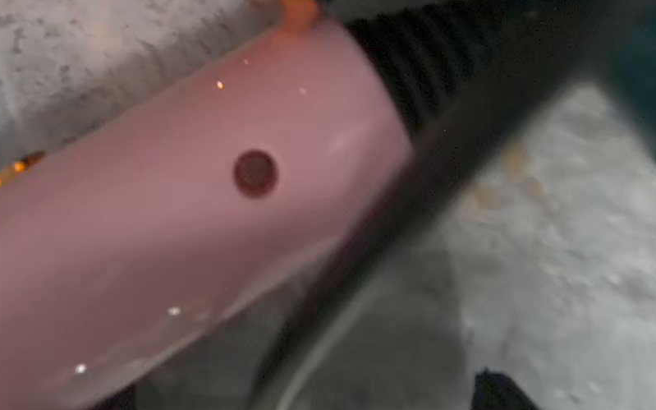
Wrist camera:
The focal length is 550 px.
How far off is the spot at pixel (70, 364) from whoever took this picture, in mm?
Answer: 75 millimetres
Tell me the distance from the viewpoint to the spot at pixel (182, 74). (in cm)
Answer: 10.0 centimetres
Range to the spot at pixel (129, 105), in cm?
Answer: 10.0 centimetres
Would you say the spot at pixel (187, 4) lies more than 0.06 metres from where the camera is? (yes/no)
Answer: Yes
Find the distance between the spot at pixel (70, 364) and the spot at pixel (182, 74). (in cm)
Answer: 4.9 centimetres
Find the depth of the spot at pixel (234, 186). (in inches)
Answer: 2.8 inches
